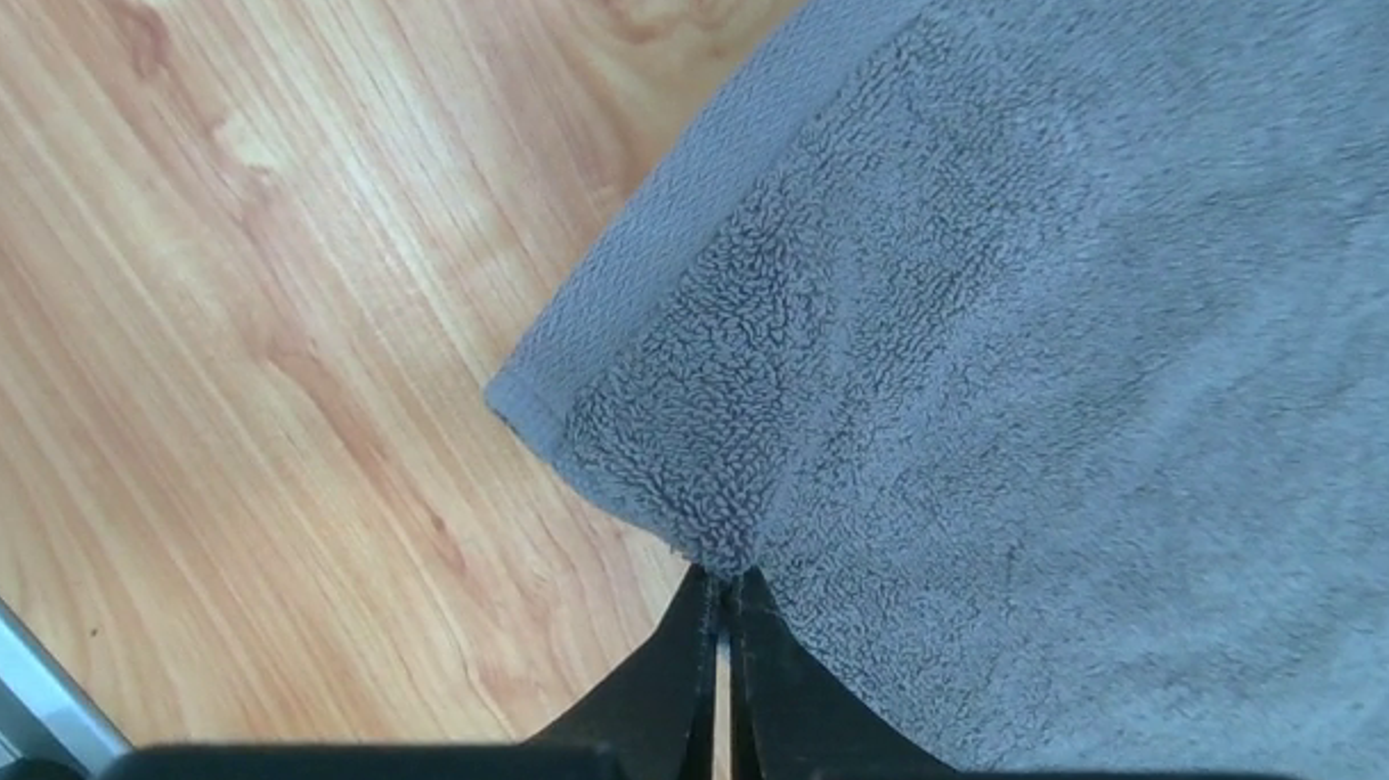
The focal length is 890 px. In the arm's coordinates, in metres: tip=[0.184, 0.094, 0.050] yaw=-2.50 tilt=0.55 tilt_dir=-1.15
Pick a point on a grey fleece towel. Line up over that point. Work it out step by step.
Grey fleece towel: pixel (1018, 325)
Going straight down, the gripper lands at: (713, 552)
Offset right in the image ~ 0.066 m
Offset up in the image ~ 0.037 m
Image right, in the arm's axes = (cos(yaw), sin(yaw)) = (cos(-2.50), sin(-2.50)) = (-0.801, -0.598)
Image up, in the arm's axes = (-sin(yaw), cos(yaw)) = (0.598, -0.801)
Move = offset right * image right + offset up * image up = 0.066 * (-0.801, -0.598) + 0.037 * (0.598, -0.801) = (-0.031, -0.069) m
Target = tip + move = (0.184, 0.094) + (-0.031, -0.069) = (0.153, 0.025) m
Distance to move = sqrt((-0.031)**2 + (-0.069)**2) = 0.076 m
Already lined up (within 0.02 m)? 0.076 >= 0.02, so no
